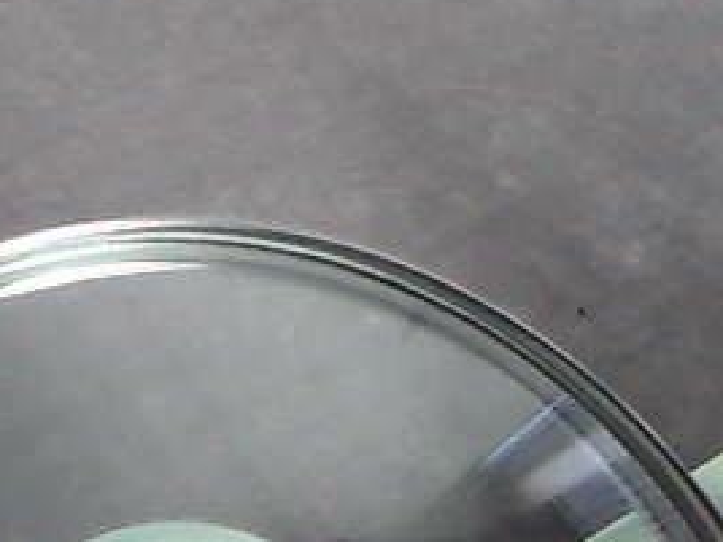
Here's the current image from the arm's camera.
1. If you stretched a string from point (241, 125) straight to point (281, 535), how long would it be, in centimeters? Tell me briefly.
The distance from point (241, 125) to point (281, 535) is 20.3 centimeters.
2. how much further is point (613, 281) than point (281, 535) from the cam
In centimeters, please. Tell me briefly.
The depth of point (613, 281) exceeds that of point (281, 535) by 10.1 centimeters.
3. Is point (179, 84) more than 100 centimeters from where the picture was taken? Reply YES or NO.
NO
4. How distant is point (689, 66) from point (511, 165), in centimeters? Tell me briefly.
Measured in 3D, the distance from point (511, 165) to point (689, 66) is 11.4 centimeters.
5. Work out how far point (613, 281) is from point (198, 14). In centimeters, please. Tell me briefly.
Point (198, 14) lies at a distance from point (613, 281) of about 23.2 centimeters.
